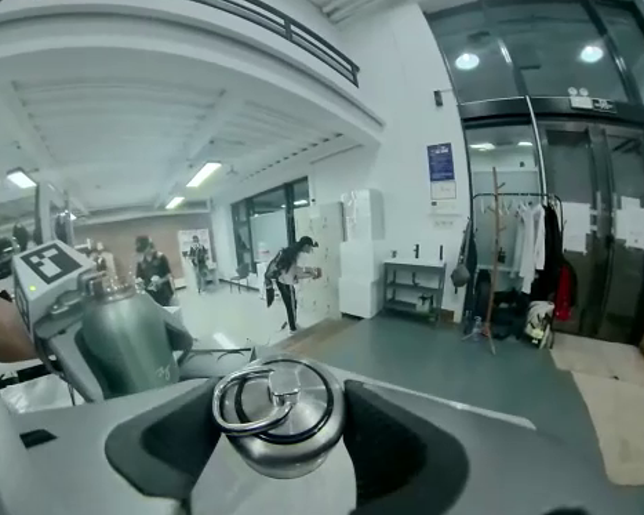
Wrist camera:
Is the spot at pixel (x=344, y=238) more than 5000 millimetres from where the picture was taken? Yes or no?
no
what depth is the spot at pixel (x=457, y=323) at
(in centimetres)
250.5 centimetres
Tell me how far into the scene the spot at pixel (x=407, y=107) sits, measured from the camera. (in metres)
2.560 metres
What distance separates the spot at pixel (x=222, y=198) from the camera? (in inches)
206.9 inches
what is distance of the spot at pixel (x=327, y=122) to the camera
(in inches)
90.9 inches
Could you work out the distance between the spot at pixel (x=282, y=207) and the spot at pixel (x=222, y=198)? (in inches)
75.0 inches
